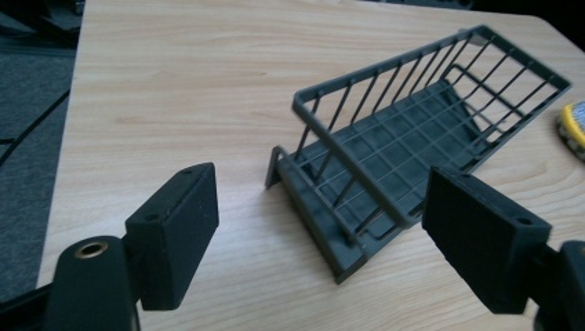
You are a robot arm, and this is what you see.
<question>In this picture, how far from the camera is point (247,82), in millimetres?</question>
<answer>315 mm</answer>
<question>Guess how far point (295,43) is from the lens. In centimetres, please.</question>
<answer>37.3 cm</answer>
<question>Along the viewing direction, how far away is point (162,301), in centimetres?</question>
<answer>7.0 cm</answer>
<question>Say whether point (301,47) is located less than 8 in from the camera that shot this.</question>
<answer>no</answer>
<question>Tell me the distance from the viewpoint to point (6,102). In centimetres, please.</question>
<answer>96.0 cm</answer>
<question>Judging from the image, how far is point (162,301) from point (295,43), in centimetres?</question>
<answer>35.7 cm</answer>
